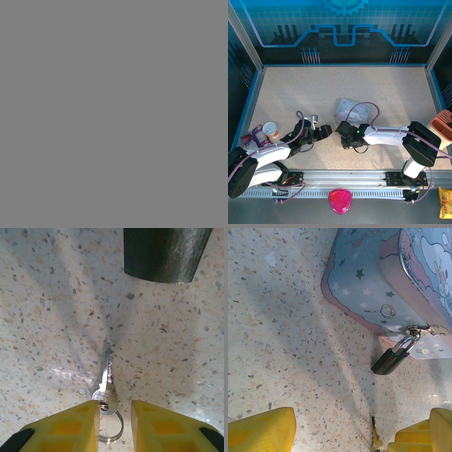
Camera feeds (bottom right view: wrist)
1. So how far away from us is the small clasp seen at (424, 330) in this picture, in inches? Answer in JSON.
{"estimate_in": 6.8}
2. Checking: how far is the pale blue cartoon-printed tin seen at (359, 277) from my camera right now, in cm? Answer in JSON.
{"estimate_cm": 13.7}
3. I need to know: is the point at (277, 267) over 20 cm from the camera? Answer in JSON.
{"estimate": false}
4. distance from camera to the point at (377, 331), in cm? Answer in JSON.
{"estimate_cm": 20.3}
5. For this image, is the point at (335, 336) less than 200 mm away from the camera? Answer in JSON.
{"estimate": true}
